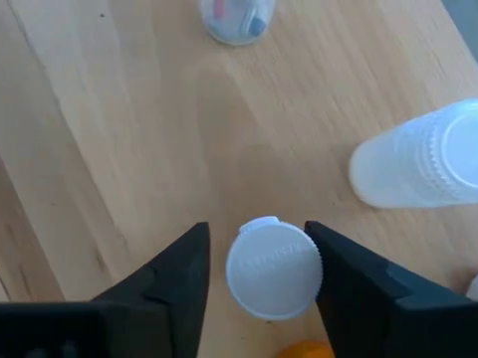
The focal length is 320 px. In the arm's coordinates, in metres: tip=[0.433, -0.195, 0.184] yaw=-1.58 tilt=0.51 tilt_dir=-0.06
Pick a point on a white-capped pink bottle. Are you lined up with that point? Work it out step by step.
White-capped pink bottle: at (274, 268)
Going straight down, the gripper lands at: (262, 233)
Gap right in the picture: about 0.001 m
Gap up in the picture: about -0.009 m
Picture right, in the arm's axes = (cos(yaw), sin(yaw)) = (cos(-1.58), sin(-1.58)) = (-0.009, -1.000)
Picture up, in the arm's axes = (-sin(yaw), cos(yaw)) = (1.000, -0.009)
Move = gap right * picture right + gap up * picture up = 0.001 * (-0.009, -1.000) + (-0.009) * (1.000, -0.009) = (-0.009, -0.001) m
Goal = tip + move = (0.433, -0.195) + (-0.009, -0.001) = (0.424, -0.196) m
Distance to move = sqrt((-0.009)^2 + (-0.001)^2) = 0.009 m
Lined up (within 0.02 m)? 0.009 < 0.02, so yes
